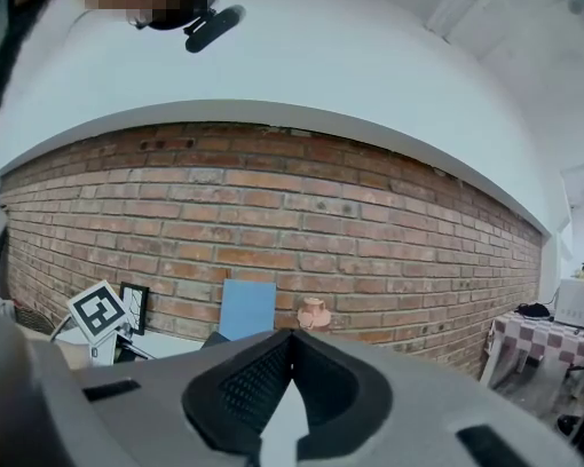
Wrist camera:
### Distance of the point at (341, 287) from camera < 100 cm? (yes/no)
yes

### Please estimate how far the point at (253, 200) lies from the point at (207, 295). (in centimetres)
~31.0 cm

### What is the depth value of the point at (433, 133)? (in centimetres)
~44.7 cm

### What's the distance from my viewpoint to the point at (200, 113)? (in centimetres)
~42.8 cm

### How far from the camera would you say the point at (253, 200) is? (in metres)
~0.500 m

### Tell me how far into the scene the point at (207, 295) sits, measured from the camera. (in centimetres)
~45.3 cm

